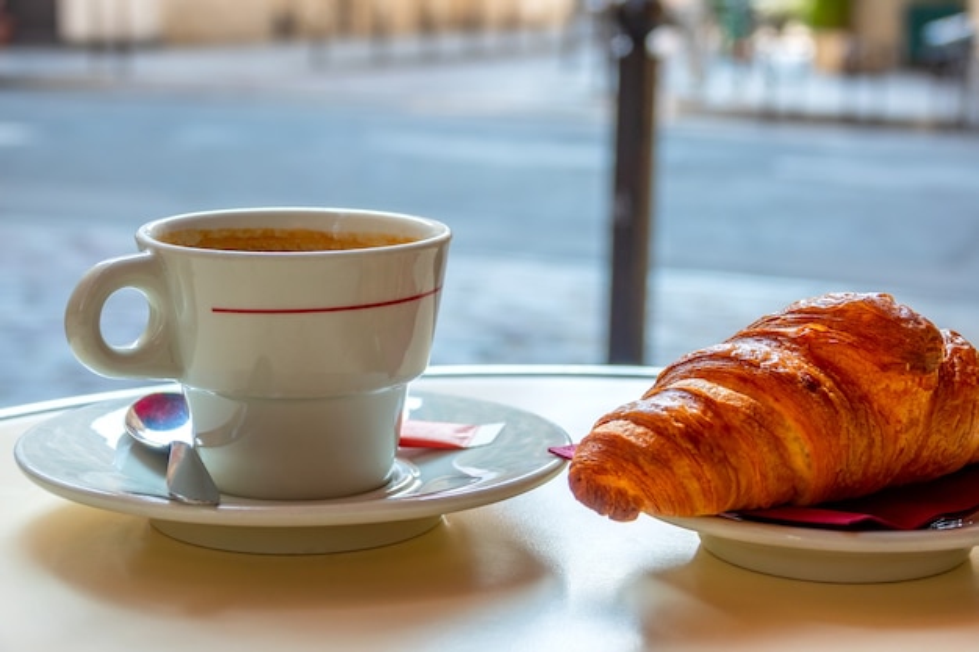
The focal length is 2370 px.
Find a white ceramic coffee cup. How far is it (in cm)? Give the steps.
Position in the image: (279, 343)
Edge pixels: (66, 315), (426, 361)
Size in the image = sqrt((426 - 66)^2 + (361 - 315)^2) = 363 px
True size: about 9.6 cm
Distance = focal length * true size / size in the image = 2370 * 9.6 / 363 = 62.7 cm
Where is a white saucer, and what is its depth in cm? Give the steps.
Position in the image: (301, 524)
Edge pixels: (38, 482), (563, 463)
Size in the image = sqrt((563 - 38)^2 + (482 - 463)^2) = 525 px
True size: about 14.1 cm
Distance = focal length * true size / size in the image = 2370 * 14.1 / 525 = 63.7 cm
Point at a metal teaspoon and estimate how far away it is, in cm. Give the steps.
Position in the image: (175, 441)
Edge pixels: (144, 396), (207, 504)
Size in the image = sqrt((207 - 144)^2 + (504 - 396)^2) = 125 px
True size: about 3.6 cm
Distance = focal length * true size / size in the image = 2370 * 3.6 / 125 = 68.3 cm
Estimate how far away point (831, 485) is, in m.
0.61
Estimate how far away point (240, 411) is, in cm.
63.5
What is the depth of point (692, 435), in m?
0.59
